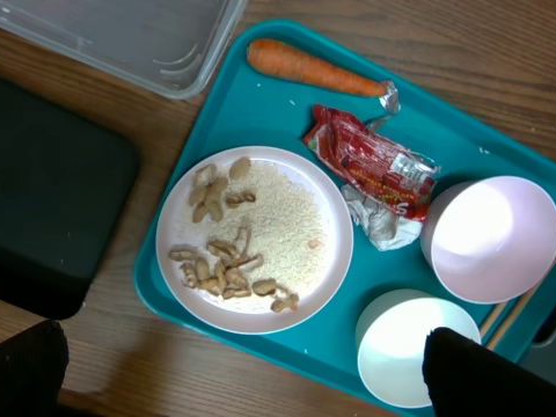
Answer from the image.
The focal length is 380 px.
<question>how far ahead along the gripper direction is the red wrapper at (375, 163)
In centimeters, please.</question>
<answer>I'd say 26.4 cm.</answer>
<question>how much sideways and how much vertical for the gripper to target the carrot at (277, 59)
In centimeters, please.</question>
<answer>Shift it 2.6 cm right and 4.6 cm up.</answer>
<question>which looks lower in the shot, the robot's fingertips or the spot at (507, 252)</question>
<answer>The robot's fingertips are lower in the shot.</answer>
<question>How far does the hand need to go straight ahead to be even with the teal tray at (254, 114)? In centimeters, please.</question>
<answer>Approximately 28.1 cm.</answer>
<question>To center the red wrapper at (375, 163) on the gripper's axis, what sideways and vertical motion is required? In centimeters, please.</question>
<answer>Move 12.1 cm right and 4.4 cm down.</answer>
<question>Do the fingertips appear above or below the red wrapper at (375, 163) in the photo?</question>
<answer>In the photo, the fingertips are below the red wrapper at (375, 163).</answer>
